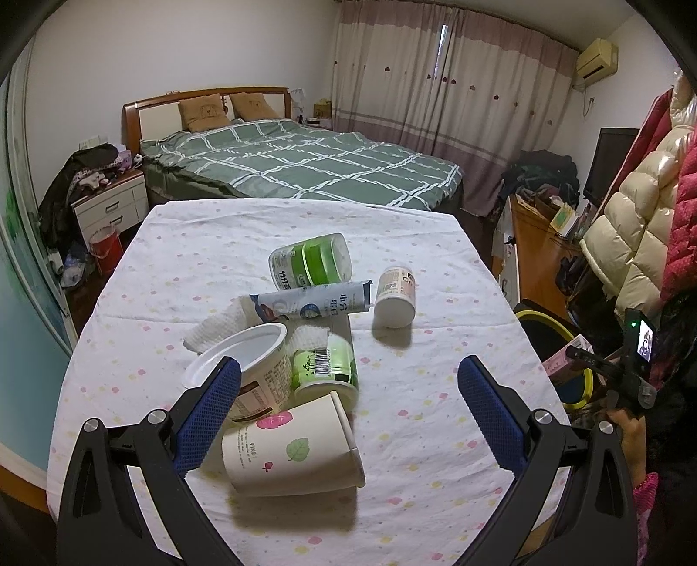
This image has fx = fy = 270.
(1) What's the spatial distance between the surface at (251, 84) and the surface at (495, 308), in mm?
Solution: About 2991mm.
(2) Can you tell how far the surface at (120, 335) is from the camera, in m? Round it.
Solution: About 0.23m.
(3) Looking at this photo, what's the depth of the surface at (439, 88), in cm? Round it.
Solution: About 226cm.
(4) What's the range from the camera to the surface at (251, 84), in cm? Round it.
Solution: About 207cm.
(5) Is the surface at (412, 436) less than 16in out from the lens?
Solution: Yep.
